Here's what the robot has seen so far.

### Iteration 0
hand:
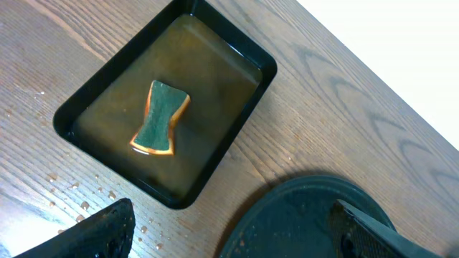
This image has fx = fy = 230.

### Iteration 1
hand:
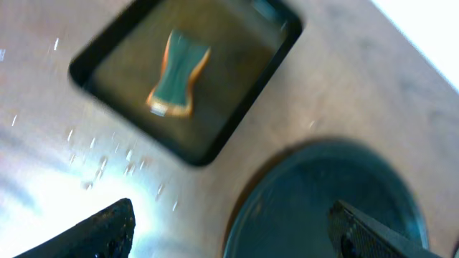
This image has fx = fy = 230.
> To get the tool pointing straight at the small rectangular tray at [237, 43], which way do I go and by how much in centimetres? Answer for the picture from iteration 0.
0.9 centimeters to the right; 3.1 centimeters up
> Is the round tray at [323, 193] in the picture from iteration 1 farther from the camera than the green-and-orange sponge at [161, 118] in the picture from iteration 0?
yes
